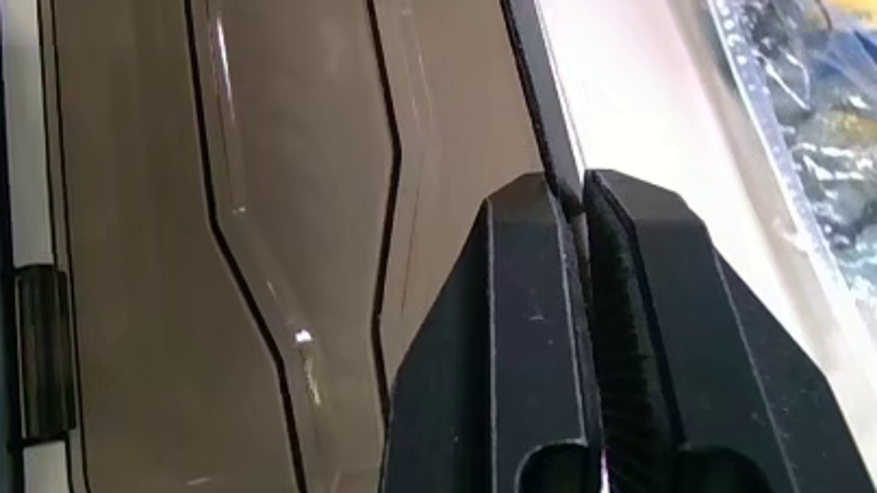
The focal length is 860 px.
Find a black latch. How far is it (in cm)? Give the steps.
Position in the image: (42, 289)
Edges: (39, 265), (49, 438)
Size in the image = √((49 - 39)² + (438 - 265)²) = 173 px
True size ≈ 2.9 cm
Depth = focal length · true size / size in the image = 860 · 2.9 / 173 = 14.4 cm
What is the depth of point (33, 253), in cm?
15.0
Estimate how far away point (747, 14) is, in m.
0.460
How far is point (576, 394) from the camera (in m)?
0.064
